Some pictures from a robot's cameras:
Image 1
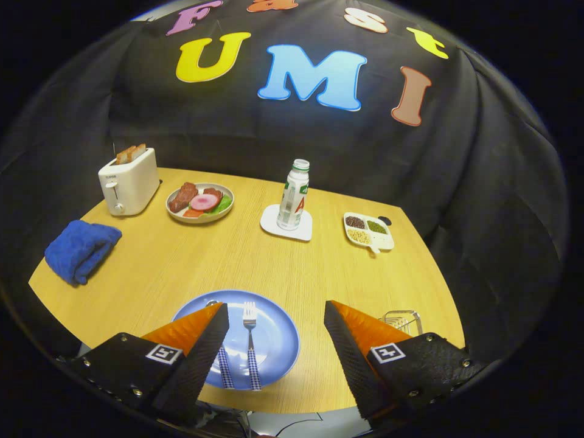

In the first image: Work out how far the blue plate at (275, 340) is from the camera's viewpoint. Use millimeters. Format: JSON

{"value_mm": 245}

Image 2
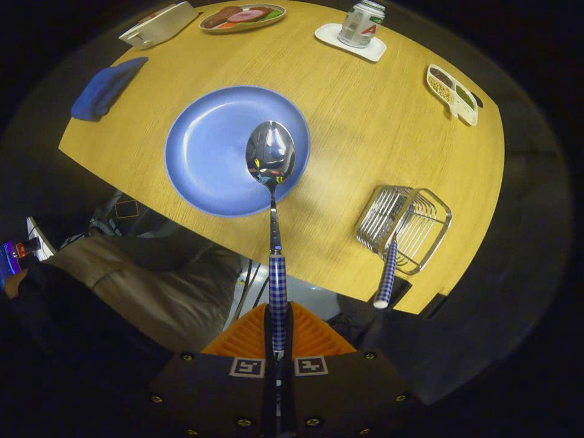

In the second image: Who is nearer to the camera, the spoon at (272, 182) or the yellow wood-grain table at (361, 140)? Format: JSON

{"value": "spoon"}

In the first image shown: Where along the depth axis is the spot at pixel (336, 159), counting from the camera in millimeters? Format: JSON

{"value_mm": 663}

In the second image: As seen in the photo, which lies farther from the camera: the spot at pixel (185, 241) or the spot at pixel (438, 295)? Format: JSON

{"value": "spot at pixel (185, 241)"}

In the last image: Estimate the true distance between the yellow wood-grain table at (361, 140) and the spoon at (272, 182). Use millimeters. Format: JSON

{"value_mm": 178}

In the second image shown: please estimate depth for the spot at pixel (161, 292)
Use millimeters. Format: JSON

{"value_mm": 246}

